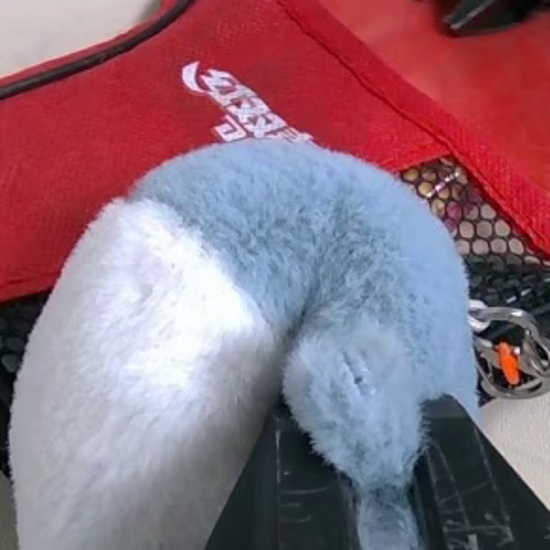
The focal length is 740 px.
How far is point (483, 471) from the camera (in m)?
0.073
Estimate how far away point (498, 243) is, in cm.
15.7
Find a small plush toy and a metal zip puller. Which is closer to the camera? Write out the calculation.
Small plush toy: at (262, 272), depth: about 9.7 cm
Metal zip puller: at (526, 366), depth: about 15.2 cm
Compare the depths: 9.7 < 15.2
Closer to the camera: small plush toy
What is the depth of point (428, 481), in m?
0.073
